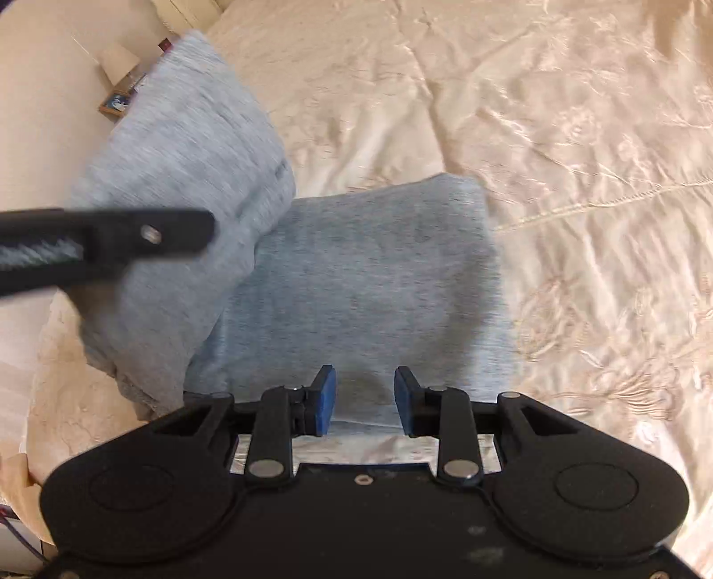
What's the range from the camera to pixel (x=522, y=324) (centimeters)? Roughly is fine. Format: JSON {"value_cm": 20}
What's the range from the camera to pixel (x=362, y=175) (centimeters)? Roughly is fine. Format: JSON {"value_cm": 30}
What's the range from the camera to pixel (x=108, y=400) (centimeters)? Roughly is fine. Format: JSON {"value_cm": 31}
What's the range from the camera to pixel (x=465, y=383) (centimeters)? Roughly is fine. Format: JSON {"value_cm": 18}
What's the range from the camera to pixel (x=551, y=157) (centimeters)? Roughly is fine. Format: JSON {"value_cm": 24}
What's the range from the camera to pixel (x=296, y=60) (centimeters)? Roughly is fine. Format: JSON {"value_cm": 47}
